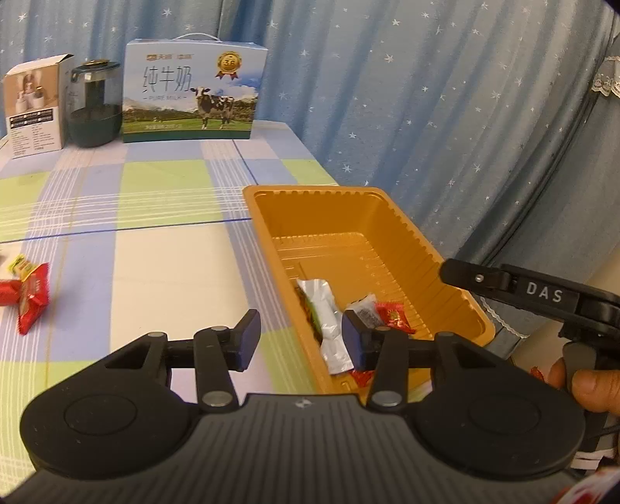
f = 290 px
- Can you tell how far the point at (323, 12) is from the camera? Use a full sentence.
- The point at (323, 12) is at a depth of 22 in.
- I need to know if the point at (452, 246) is closer than 24 in to the camera. Return a boolean.
- False
- Which is closer to the camera if you compare the point at (445, 231) and the point at (440, 353)? Use a full sentence.
- When the point at (445, 231) and the point at (440, 353) are compared by distance to the camera, the closer is the point at (440, 353).
- How far does the camera sit from the point at (451, 185)? Use a full sentence.
- In camera coordinates, the point at (451, 185) has a depth of 38 in.
- Let me know the depth of the point at (473, 313). Use a full sentence.
- From the viewpoint of this photo, the point at (473, 313) is 11 in away.
- Work out how far the point at (445, 180) is from the camera's viewpoint. Use a full sentence.
- The distance between the lens and the point at (445, 180) is 38 in.
